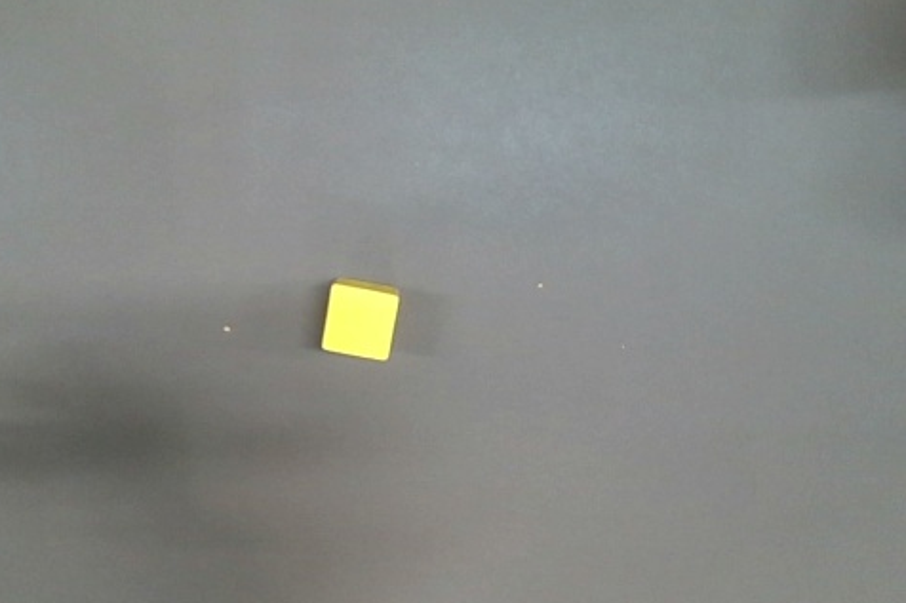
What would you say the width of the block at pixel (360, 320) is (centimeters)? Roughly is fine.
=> roughly 5 cm
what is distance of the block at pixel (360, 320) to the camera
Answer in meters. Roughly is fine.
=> roughly 0.53 m
